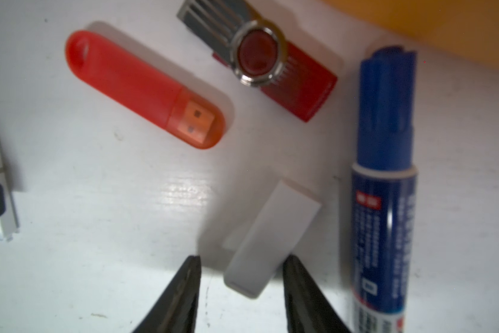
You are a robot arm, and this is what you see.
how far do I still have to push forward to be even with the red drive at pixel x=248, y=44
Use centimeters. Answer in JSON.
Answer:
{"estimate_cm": 1.0}
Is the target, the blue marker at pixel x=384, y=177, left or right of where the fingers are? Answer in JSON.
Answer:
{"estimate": "right"}
